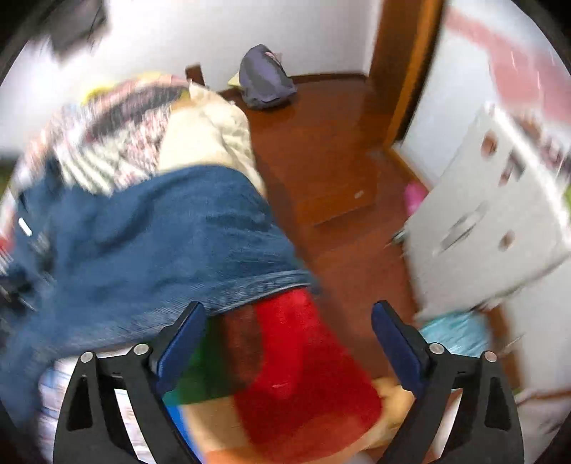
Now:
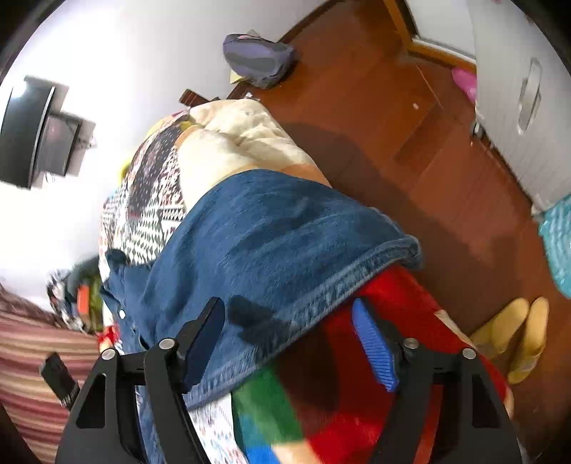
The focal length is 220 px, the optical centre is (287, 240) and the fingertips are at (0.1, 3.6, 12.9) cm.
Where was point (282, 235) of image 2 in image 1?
[241, 229]
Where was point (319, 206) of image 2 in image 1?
[269, 225]
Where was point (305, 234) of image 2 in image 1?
[258, 237]
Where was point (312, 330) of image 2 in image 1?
[244, 306]
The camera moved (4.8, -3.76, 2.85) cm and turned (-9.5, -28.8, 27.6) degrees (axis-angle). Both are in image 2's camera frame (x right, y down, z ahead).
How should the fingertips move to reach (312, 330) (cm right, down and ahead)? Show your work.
Match in image 1: (244, 306)
Lens distortion: small
With the camera's turn undone = (244, 306) rotated by (9.5, 28.8, -27.6) degrees = (381, 257)
Disparity in y = 257 - 330 = -73 px
Pixels from centre = 257 - 240 = 17 px
Depth = (focal length * move down - pixels from centre * move ahead) / disparity = (220 * (-3.76) - 17 * 2.85) / (-73) = (-827.2 - 48.45) / (-73) = -875.65 / (-73) = 12.0 cm
Right of the camera ≈ 1.4 cm
Down from the camera ≈ 5.3 cm
Offset = (right, down, depth) - fingertips = (1.4, 5.3, 12.0) - (0.1, 3.6, 12.9) = (1.3, 1.7, -0.9) cm
Between the fingers? maybe
